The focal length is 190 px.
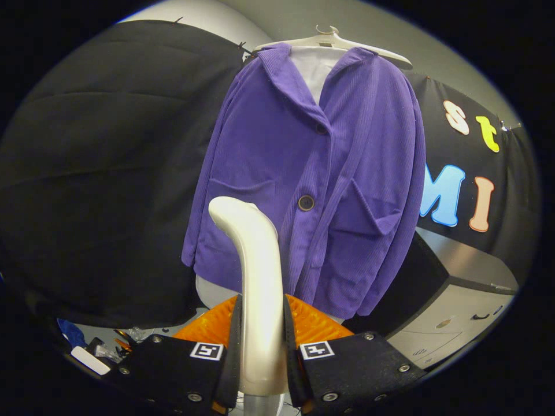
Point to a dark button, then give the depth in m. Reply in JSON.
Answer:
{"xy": [306, 203], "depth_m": 0.243}

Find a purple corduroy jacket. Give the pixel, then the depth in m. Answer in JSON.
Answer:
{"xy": [313, 173], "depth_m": 0.240}

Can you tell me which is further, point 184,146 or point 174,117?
point 184,146

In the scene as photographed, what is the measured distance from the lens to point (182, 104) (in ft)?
2.12

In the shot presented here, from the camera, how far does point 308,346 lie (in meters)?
0.06

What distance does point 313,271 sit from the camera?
0.23 m

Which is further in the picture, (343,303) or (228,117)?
(228,117)

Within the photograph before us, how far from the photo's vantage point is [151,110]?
53.4cm

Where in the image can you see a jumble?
(110, 346)

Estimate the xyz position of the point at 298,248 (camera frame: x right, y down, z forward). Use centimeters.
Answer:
(2.7, 5.9, 23.5)

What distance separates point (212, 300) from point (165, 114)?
794mm

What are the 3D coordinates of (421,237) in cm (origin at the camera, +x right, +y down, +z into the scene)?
(33.5, 7.3, 34.0)

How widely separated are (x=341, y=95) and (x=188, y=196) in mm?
810

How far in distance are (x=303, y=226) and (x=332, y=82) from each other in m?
0.26

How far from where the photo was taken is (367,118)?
211mm

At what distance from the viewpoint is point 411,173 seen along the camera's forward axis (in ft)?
0.75

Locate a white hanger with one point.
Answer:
(333, 41)

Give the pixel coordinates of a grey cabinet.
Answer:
(452, 312)

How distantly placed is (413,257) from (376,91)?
36.9cm

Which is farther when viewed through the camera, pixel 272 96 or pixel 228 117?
pixel 228 117

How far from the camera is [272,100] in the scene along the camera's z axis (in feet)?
0.82

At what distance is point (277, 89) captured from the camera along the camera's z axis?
235 millimetres
